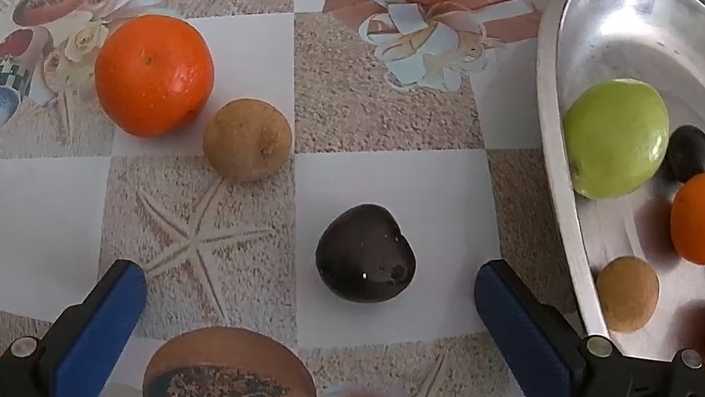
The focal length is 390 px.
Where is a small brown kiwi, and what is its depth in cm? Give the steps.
Position in the image: (246, 141)
Opposite edges: (203, 139), (291, 139)
Apparent size = 291 - 203 = 88 px
True size ≈ 2.6 cm
Depth = focal length · true size / apparent size = 390 · 2.6 / 88 = 11.5 cm
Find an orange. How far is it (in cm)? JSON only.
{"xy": [155, 66], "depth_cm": 10.8}
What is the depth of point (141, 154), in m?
0.130
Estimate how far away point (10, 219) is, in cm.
12.0
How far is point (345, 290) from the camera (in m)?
0.097
